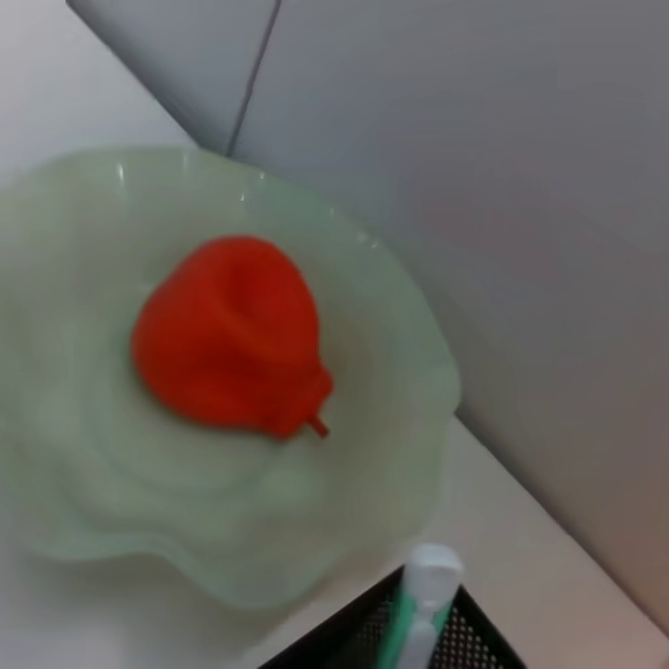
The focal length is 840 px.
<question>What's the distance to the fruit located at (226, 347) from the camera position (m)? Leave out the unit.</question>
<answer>0.342</answer>
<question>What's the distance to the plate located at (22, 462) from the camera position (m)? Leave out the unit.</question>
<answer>0.341</answer>
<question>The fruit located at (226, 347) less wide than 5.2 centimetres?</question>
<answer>no</answer>
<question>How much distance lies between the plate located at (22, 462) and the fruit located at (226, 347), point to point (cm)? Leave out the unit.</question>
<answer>9.3</answer>
